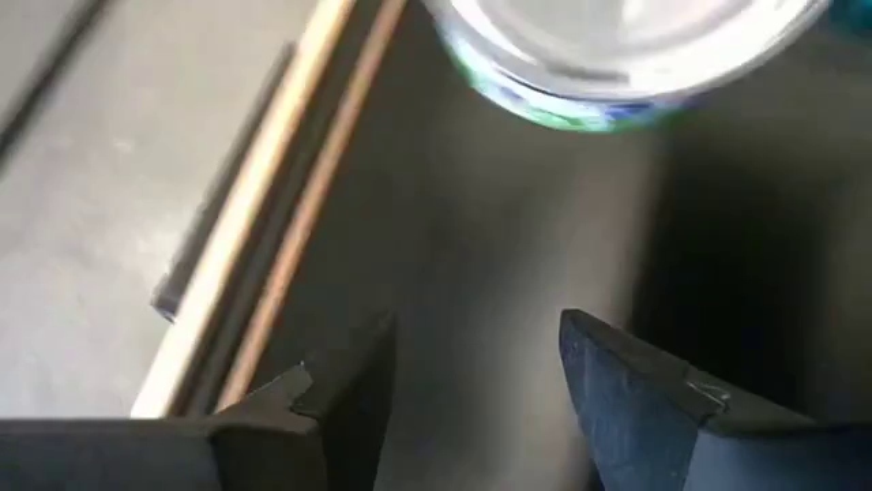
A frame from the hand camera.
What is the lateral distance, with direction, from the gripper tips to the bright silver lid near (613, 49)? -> Right 2 cm.
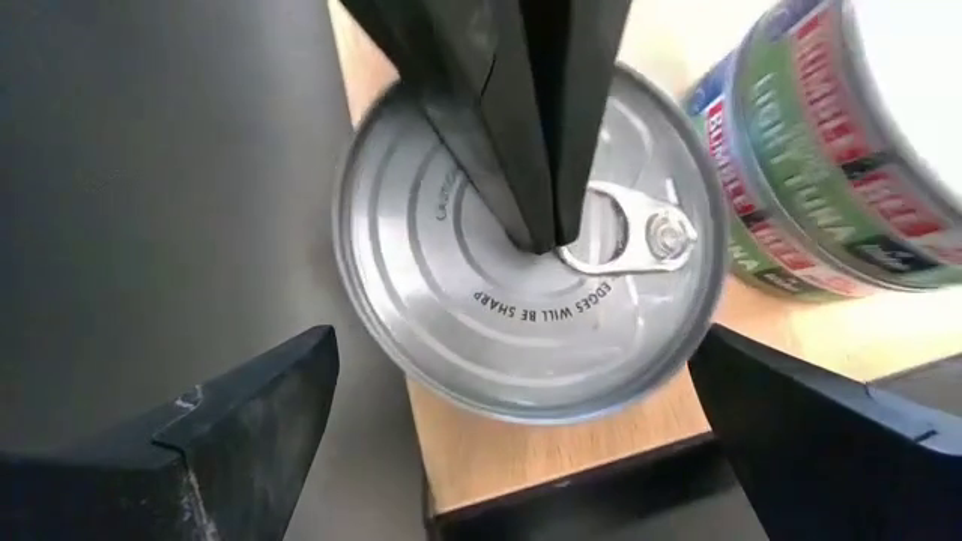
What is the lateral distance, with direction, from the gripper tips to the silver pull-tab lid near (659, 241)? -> Right 3 cm.
